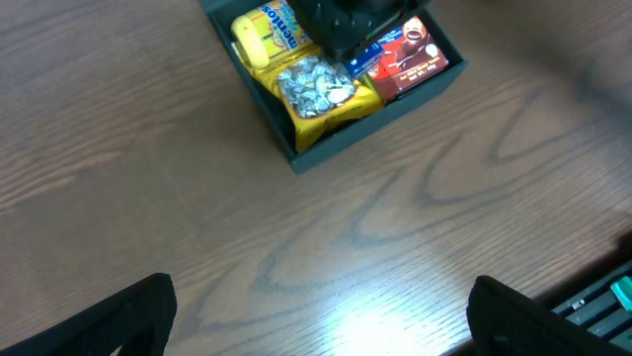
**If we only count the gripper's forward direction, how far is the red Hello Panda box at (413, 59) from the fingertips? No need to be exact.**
~26 centimeters

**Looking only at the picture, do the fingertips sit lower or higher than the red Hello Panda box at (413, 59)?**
Lower

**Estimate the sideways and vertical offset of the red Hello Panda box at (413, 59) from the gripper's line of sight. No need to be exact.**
Right 9 centimeters / up 4 centimeters

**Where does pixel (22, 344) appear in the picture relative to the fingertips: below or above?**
Below

